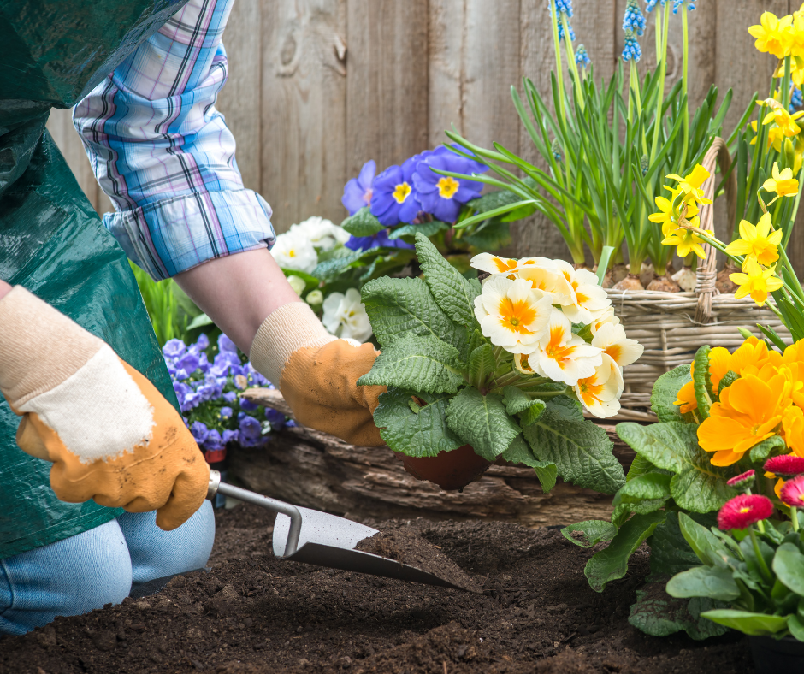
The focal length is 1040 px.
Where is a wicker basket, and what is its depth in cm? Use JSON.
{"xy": [684, 317], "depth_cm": 101.6}
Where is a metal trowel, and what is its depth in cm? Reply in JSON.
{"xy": [325, 540], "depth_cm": 91.1}
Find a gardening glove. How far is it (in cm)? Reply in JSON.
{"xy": [319, 374], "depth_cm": 91.0}
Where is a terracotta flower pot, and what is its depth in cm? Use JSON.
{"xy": [447, 467], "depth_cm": 85.9}
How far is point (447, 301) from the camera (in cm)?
85.0
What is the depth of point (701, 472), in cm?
76.0
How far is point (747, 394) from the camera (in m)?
0.732
